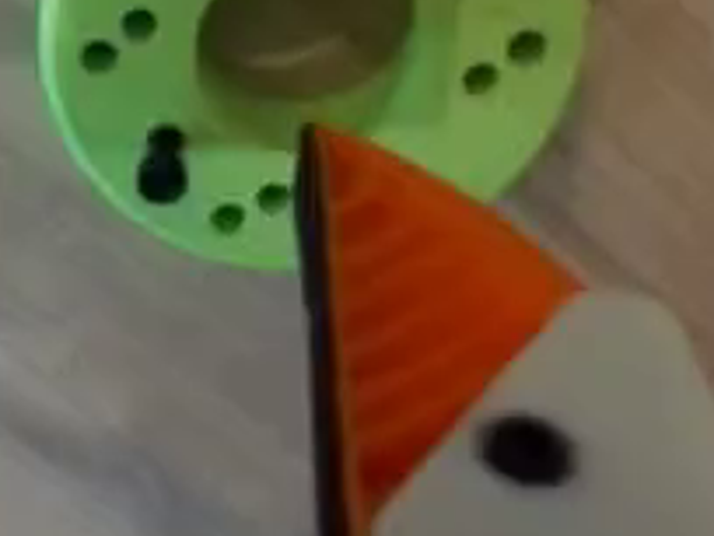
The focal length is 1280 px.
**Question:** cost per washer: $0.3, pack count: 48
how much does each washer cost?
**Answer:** $0.3 each

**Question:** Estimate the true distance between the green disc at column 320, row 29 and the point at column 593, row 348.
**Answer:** Roughly 0.10m.

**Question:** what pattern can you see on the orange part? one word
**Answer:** ridges

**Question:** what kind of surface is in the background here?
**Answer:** a greyish-brown, wood-look surface

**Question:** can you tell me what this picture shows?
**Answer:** a blurry close-up of an orange ridged wedge with a pale part next to it, in front of a round green piece with a big hole in the middle and small dark holes around it.

